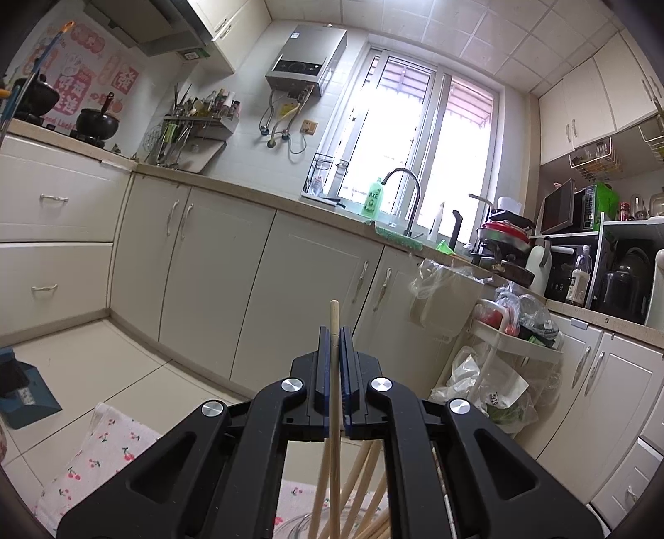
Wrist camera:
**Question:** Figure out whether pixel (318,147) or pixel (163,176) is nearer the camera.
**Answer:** Pixel (163,176).

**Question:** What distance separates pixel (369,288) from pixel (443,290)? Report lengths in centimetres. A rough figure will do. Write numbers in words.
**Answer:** Twenty-four centimetres.

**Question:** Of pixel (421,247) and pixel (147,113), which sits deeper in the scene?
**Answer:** Pixel (147,113).

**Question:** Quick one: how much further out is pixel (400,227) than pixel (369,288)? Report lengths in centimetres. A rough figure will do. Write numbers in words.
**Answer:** Fifty-two centimetres.

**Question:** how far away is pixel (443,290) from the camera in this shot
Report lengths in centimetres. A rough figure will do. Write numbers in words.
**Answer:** Sixty-seven centimetres.

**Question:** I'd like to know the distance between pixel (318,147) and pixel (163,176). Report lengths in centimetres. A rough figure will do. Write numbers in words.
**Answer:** Eighty-six centimetres.

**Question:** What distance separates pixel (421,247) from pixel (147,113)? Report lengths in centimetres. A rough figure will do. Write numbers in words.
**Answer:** One hundred eighty-seven centimetres.

